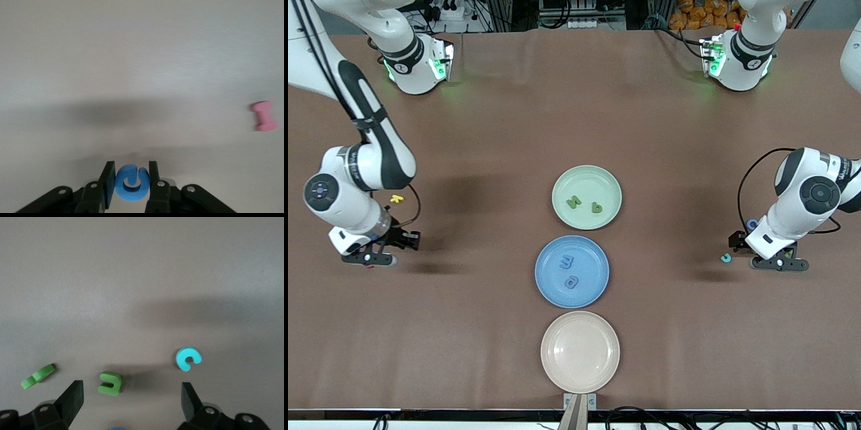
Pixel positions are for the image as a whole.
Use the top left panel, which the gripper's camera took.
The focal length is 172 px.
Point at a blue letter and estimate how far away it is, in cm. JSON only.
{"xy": [130, 183], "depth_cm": 14.8}
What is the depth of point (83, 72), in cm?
18.4
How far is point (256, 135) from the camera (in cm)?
18.3
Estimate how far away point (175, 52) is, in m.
0.178
